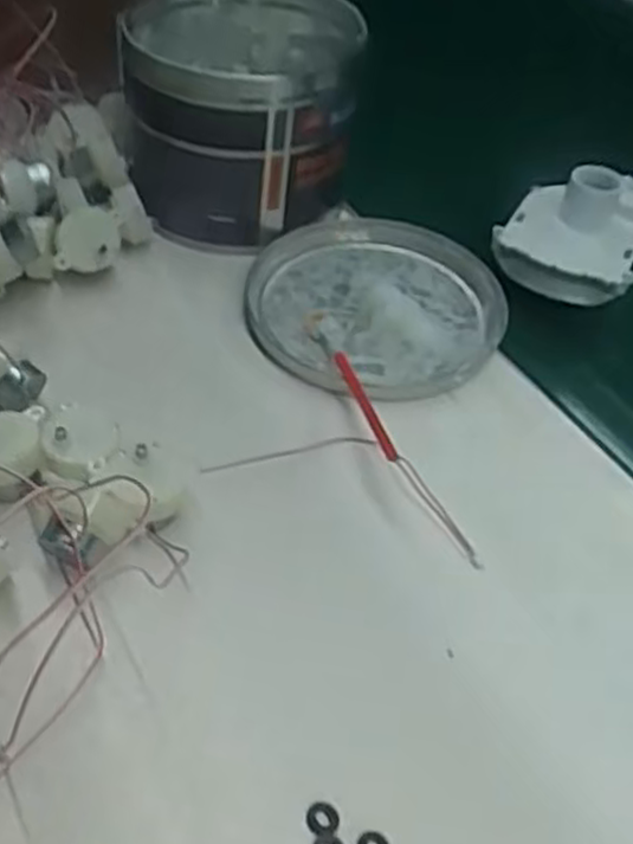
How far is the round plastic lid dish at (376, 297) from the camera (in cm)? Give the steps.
Endpoints: (243, 309), (508, 309)
Real size ≈ 13.8 cm
Size in the image = 508 − 243 = 265 px
Focal length ≈ 890 px
Distance = focal length × real size ÷ size in the image = 890 × 13.8 ÷ 265 = 46.3 cm
